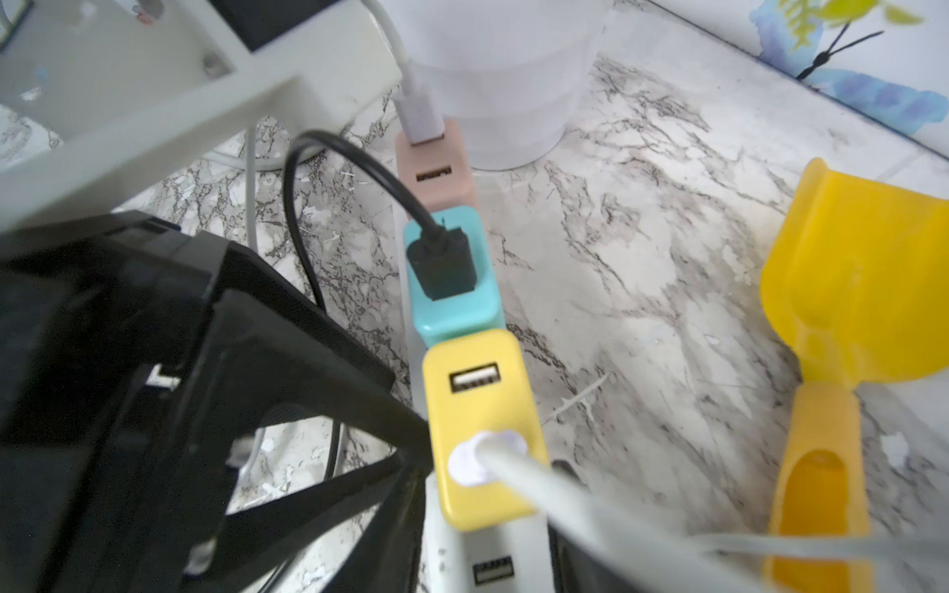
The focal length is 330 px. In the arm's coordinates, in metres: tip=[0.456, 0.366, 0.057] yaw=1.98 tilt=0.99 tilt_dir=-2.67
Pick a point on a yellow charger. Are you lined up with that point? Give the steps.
Yellow charger: at (479, 396)
Where the gripper would land, going straight down: (479, 483)
Offset right in the image ≈ 0.001 m
Offset up in the image ≈ 0.019 m
Image right, in the arm's axes = (cos(yaw), sin(yaw)) = (cos(1.98), sin(1.98)) = (-0.398, 0.917)
Image up, in the arm's axes = (-sin(yaw), cos(yaw)) = (-0.917, -0.398)
Move = offset right · image right + offset up · image up = 0.001 · (-0.398, 0.917) + 0.019 · (-0.917, -0.398) = (-0.018, -0.007) m
Goal = tip + move = (0.456, 0.366) + (-0.018, -0.007) = (0.438, 0.359) m
Distance to move = √((-0.018)² + (-0.007)²) = 0.019 m
Lined up (within 0.02 m)? 0.019 < 0.02, so yes
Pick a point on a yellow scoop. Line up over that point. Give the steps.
Yellow scoop: at (855, 276)
Where the gripper would land, going straight down: (479, 483)
Offset right in the image ≈ 0.163 m
Offset up in the image ≈ 0.077 m
Image right, in the arm's axes = (cos(yaw), sin(yaw)) = (cos(1.98), sin(1.98)) = (-0.398, 0.917)
Image up, in the arm's axes = (-sin(yaw), cos(yaw)) = (-0.917, -0.398)
Move = offset right · image right + offset up · image up = 0.163 · (-0.398, 0.917) + 0.077 · (-0.917, -0.398) = (-0.135, 0.119) m
Goal = tip + move = (0.456, 0.366) + (-0.135, 0.119) = (0.321, 0.485) m
Distance to move = √((-0.135)² + 0.119²) = 0.180 m
Lined up before the move (within 0.02 m)? 0.180 ≥ 0.02, so no
